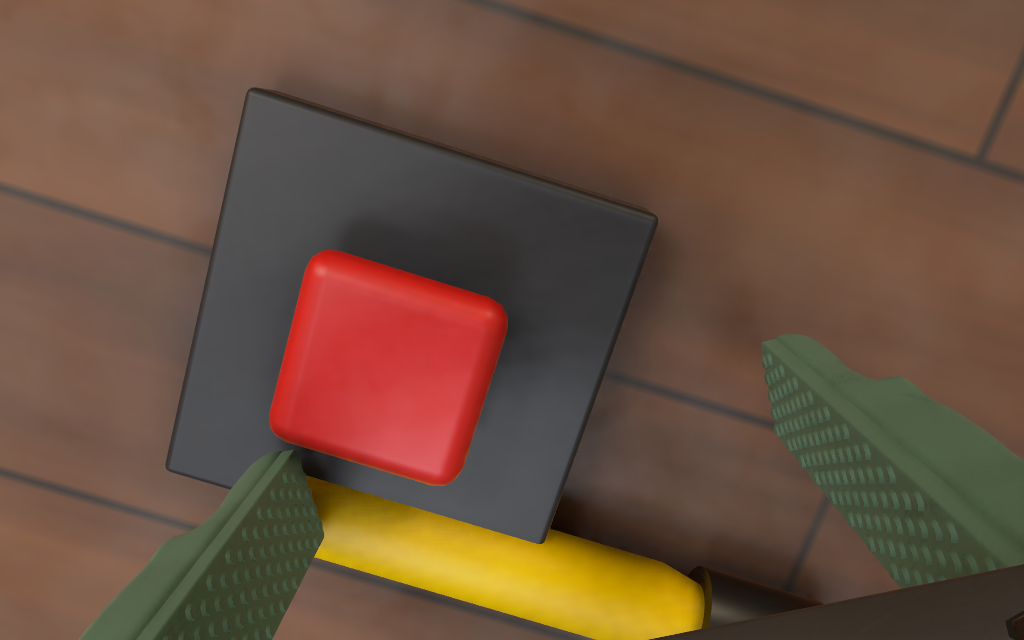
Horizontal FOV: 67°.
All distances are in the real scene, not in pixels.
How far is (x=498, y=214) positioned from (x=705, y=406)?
0.079m

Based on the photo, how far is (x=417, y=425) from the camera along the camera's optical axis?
170 millimetres

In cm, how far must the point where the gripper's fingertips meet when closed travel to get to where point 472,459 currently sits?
2.0

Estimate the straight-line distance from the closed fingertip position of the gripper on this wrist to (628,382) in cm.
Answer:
3.8

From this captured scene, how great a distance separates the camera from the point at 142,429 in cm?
21.6

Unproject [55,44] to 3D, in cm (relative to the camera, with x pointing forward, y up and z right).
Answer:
(19.2, 6.8, -11.3)

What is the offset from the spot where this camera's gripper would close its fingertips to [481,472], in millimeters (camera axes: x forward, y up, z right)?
(13, -10, -13)

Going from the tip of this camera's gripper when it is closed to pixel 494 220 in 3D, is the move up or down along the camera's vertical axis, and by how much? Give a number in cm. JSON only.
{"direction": "up", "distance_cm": 5.2}

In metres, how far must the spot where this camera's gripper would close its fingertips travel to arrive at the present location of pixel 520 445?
0.011

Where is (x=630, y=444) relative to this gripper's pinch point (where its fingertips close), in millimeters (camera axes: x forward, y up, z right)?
(29, -5, 27)

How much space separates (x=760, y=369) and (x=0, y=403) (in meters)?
0.209

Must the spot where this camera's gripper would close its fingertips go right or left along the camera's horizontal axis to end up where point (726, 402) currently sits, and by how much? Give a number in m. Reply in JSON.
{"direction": "right", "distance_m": 0.053}

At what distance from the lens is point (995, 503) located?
3.72 inches

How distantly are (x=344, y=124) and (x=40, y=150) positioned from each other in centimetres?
8.5

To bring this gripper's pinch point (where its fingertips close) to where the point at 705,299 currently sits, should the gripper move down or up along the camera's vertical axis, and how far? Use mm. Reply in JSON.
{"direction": "up", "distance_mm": 34}

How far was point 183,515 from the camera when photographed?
221mm

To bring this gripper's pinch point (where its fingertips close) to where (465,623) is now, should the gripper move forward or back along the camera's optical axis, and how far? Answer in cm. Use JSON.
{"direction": "forward", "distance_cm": 4.4}

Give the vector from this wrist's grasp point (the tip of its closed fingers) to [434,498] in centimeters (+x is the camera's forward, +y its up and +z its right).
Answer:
(1.5, -1.7, -2.5)

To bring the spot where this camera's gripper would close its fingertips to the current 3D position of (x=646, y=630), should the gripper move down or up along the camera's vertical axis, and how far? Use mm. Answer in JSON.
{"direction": "down", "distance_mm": 50}

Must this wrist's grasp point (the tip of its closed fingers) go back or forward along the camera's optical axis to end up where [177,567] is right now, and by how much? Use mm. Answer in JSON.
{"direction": "back", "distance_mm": 48}
